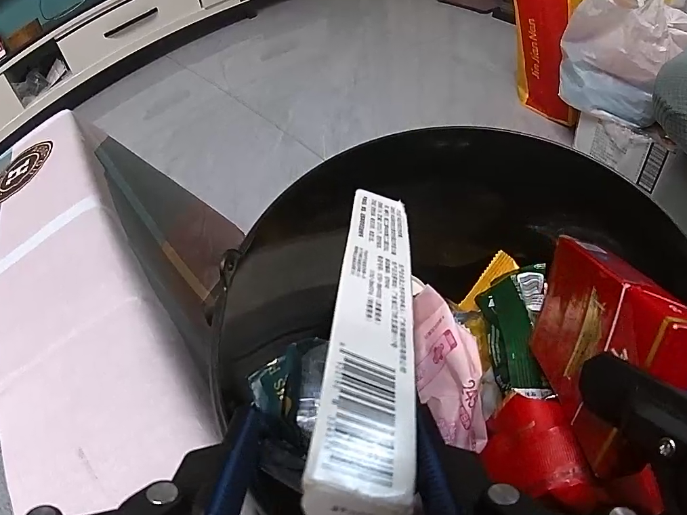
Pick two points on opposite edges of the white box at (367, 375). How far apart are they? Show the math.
True size ≈ 2.2 cm
Edges: (326, 368), (415, 385)
Size in the image = √((415 - 326)² + (385 - 368)²) = 91 px
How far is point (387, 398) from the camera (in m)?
0.09
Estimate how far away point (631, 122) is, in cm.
57.9
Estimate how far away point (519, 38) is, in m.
0.75
